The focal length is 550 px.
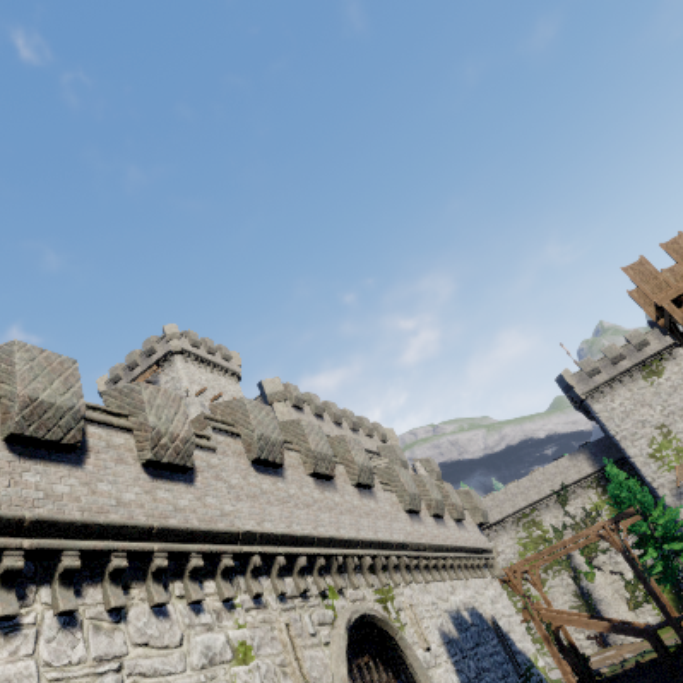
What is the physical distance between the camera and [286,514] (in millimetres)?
14605

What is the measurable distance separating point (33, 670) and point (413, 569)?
610 inches

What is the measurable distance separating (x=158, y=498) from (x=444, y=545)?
16374 millimetres

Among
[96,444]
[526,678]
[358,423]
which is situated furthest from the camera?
[358,423]

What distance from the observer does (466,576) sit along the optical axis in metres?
25.6

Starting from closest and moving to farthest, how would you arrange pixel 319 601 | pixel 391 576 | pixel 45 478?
pixel 45 478
pixel 319 601
pixel 391 576

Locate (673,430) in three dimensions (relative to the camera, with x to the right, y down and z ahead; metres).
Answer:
(30.20, 8.09, 56.00)

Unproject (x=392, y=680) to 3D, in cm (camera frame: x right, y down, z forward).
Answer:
(133, 978, 1666)

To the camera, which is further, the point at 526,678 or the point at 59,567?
the point at 526,678

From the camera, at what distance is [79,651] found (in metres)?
8.11

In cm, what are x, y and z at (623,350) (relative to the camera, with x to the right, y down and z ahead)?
(2765, 67, 5933)

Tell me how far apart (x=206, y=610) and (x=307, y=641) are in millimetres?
3346

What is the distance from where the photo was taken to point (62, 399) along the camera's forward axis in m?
9.22

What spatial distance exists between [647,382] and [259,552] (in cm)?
5498

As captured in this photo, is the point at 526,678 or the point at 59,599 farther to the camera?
the point at 526,678

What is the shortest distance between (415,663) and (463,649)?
4.90 meters

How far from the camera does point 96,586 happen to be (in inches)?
353

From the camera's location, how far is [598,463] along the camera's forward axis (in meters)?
60.2

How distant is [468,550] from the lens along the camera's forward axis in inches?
1063

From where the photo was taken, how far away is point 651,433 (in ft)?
186

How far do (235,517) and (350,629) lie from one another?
4763mm

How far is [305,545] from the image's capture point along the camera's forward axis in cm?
1474

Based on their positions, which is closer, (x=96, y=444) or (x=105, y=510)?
(x=105, y=510)
